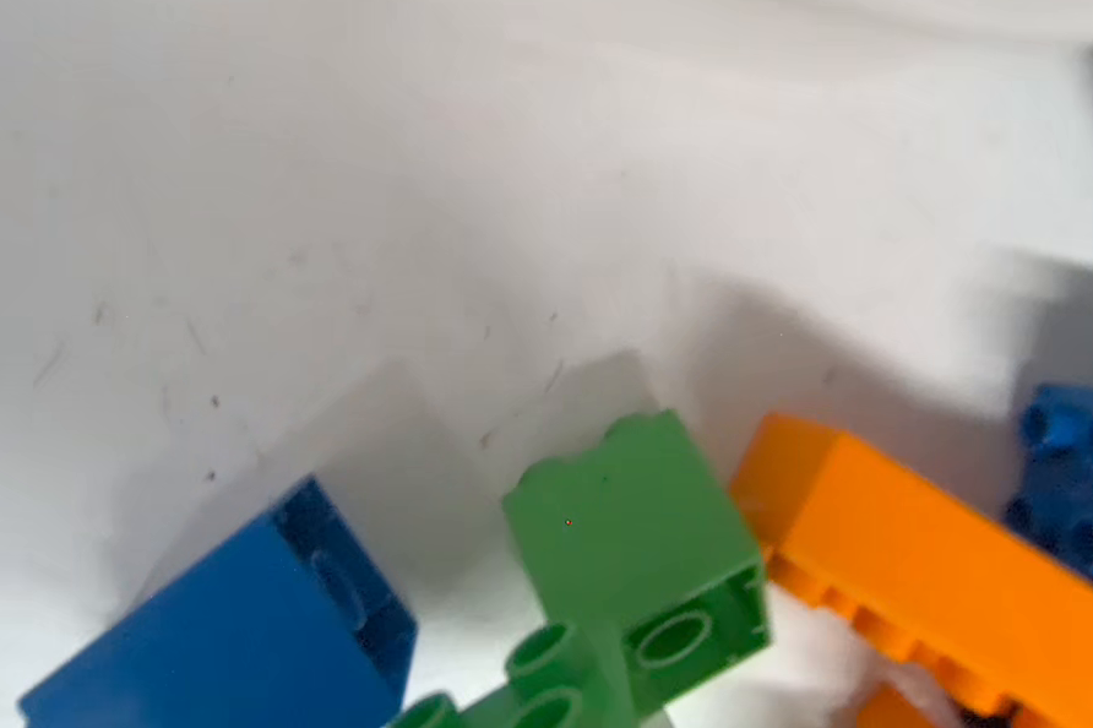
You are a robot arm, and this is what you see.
(1) In a horizontally flipped copy of this photo, is the long orange lego at pixel (953, 598) to the right or left of the dark green brick at pixel (635, 542)? Format: JSON
Solution: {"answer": "left"}
(2) Sorting the image centre and the long orange lego at pixel (953, 598) by x ascending, which comes first, the object or the centre? Format: JSON
Solution: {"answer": "the centre"}
